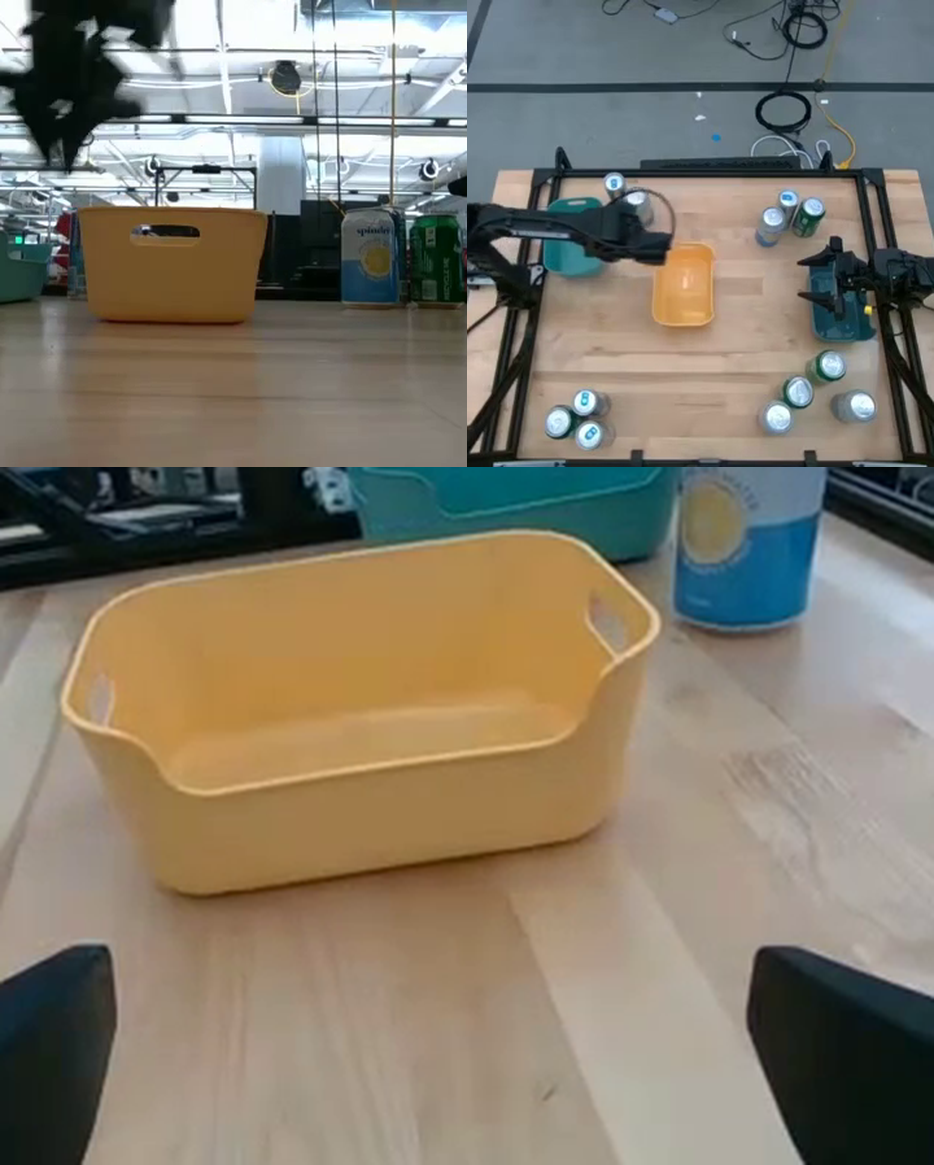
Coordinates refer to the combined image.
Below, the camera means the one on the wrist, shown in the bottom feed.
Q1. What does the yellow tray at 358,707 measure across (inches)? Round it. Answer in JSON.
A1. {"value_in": 7}

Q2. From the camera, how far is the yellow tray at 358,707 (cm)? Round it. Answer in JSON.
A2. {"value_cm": 44}

